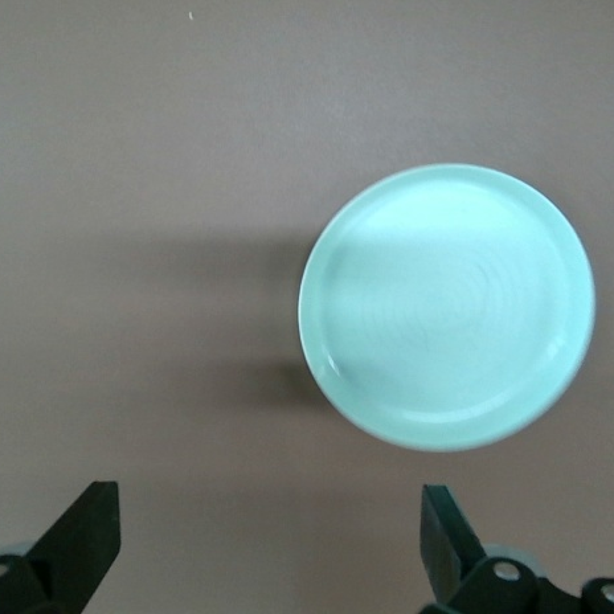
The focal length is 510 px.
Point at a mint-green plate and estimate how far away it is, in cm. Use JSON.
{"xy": [446, 310], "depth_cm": 33.8}
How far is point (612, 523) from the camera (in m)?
0.366
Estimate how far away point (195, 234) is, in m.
0.337
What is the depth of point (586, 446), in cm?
35.4
